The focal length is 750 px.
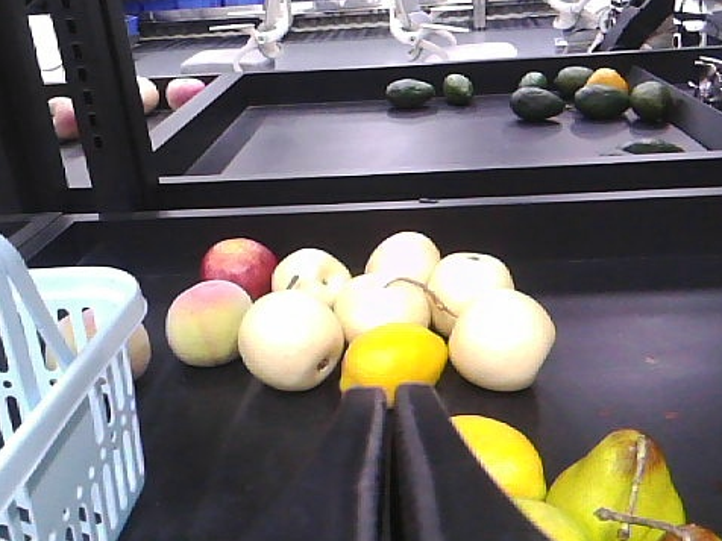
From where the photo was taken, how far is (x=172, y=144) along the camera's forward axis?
1147 millimetres

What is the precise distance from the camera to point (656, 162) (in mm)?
877

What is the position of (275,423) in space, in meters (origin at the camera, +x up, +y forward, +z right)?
(-0.121, 0.596, -0.068)

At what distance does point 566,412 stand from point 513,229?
282 mm

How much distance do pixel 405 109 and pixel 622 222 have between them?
768 millimetres

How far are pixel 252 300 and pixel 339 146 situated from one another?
0.600 metres

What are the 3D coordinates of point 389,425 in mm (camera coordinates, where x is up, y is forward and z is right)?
(-22, 105, 4)

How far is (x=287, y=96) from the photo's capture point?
1.605 m

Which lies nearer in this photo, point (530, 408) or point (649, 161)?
point (530, 408)

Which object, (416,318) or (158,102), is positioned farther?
(158,102)

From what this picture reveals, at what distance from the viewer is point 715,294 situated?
726 mm

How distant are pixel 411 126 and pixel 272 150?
0.270m

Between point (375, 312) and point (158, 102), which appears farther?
point (158, 102)

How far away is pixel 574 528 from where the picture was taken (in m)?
0.383

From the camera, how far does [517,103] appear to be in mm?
1337

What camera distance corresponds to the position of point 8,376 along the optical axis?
0.532 metres

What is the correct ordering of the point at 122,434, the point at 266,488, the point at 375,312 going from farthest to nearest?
the point at 375,312 → the point at 266,488 → the point at 122,434

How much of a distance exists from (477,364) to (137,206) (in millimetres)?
491

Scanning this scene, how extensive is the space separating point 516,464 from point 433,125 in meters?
1.006

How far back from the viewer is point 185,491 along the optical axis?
533 millimetres

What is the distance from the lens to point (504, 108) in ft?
4.754

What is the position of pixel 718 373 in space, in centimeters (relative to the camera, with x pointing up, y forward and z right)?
(-8.4, 60.4, 28.8)

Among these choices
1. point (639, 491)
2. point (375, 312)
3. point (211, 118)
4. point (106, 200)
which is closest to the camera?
point (639, 491)
